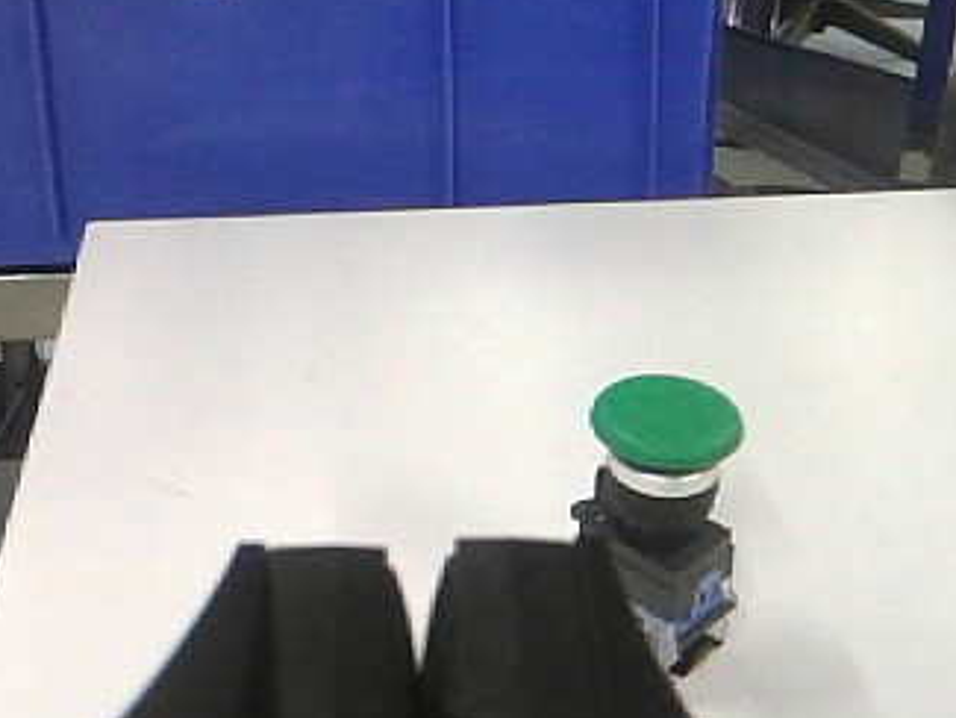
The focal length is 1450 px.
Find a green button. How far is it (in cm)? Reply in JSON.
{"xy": [660, 422], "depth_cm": 35.2}
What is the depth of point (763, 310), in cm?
55.1
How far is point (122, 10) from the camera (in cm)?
65.2
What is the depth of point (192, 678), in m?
0.092
